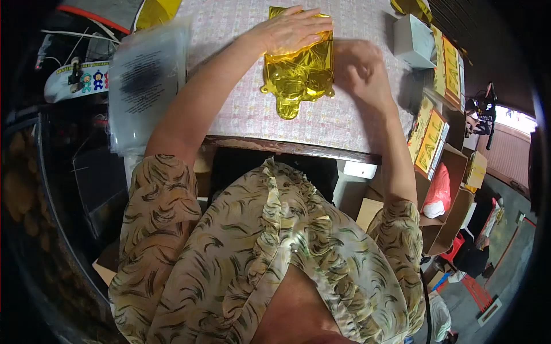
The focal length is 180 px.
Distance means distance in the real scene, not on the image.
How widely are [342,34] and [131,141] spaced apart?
0.517m

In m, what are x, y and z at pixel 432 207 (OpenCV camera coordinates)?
(0.914, 0.204, 0.677)

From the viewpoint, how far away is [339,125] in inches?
13.07

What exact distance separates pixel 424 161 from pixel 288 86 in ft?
1.350

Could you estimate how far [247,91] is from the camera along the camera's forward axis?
0.310 meters

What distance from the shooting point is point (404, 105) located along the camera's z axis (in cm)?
31.7

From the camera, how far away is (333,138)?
33.9 centimetres

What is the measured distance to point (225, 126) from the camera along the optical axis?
32.3 cm

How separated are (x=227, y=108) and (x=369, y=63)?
10.64 inches

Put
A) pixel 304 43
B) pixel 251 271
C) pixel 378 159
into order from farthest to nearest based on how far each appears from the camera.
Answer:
pixel 378 159 > pixel 304 43 > pixel 251 271

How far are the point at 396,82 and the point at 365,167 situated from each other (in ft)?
2.421

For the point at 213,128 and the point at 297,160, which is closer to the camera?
the point at 213,128

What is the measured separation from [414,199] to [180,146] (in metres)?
0.438

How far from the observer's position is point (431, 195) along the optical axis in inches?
27.22

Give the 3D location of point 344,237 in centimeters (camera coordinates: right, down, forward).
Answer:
(10.1, 9.1, 21.8)

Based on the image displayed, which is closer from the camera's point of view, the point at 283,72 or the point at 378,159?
the point at 283,72

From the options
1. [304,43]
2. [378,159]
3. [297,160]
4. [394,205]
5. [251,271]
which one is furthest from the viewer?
[297,160]

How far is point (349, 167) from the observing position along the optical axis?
0.938m

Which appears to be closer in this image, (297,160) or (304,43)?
(304,43)

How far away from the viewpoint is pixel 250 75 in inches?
11.93

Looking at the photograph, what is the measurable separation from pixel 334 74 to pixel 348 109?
0.079 meters

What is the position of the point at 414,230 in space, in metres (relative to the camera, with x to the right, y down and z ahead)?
(0.264, 0.110, 0.234)

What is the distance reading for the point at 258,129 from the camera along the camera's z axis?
32.9 centimetres
